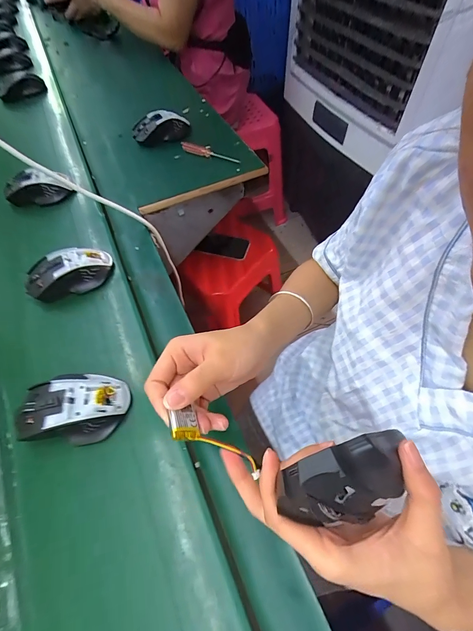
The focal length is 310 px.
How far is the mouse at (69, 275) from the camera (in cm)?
43.0
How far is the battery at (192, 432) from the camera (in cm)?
22.0
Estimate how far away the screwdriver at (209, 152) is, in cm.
57.6
